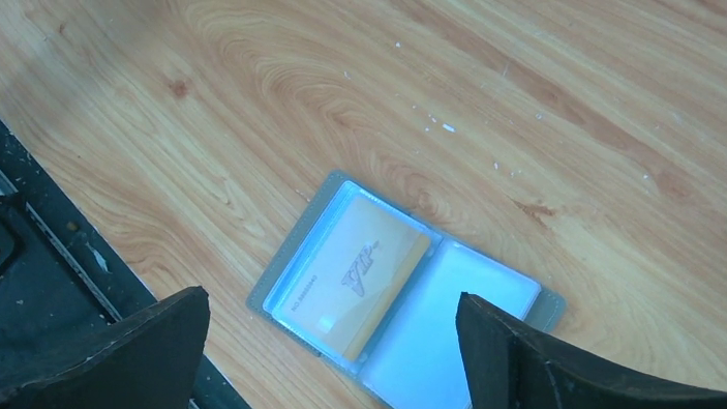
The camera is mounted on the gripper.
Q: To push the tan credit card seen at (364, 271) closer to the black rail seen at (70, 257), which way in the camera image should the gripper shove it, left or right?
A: Left.
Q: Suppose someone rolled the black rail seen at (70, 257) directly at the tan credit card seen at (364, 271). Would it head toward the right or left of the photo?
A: Right.
